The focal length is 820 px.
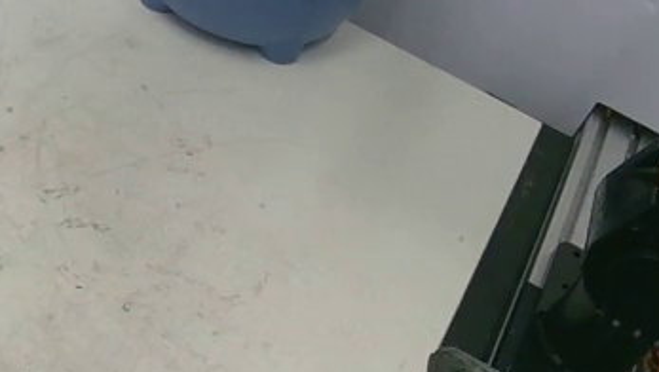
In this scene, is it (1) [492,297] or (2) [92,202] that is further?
(1) [492,297]

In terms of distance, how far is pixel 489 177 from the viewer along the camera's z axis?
692 millimetres

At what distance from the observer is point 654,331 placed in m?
0.502

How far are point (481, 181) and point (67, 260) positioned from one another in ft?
1.128

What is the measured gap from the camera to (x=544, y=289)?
60.1 centimetres

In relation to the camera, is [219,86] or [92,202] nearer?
[92,202]

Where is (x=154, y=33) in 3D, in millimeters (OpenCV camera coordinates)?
(-145, -126, 680)

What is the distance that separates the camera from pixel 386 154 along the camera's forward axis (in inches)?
26.21

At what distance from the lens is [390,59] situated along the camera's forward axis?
0.766 metres

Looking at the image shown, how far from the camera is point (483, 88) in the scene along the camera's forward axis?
2.755 ft

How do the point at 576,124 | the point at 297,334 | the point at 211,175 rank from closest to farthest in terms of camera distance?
the point at 297,334 → the point at 211,175 → the point at 576,124

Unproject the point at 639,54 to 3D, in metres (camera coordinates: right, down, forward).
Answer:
(0.264, -0.112, 0.772)

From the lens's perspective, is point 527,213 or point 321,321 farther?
point 527,213

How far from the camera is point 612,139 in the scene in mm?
787

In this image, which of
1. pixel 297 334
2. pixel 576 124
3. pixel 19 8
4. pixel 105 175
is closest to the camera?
pixel 297 334

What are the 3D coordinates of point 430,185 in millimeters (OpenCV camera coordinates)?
(76, 0, 658)

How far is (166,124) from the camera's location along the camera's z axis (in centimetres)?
60.7

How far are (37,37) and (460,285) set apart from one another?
1.218 ft

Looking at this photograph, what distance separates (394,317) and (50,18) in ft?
1.183

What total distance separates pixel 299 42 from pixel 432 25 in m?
0.183

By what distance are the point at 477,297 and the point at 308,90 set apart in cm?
22.3

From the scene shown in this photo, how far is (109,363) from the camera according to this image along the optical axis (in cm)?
44.8

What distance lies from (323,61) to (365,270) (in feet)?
0.757
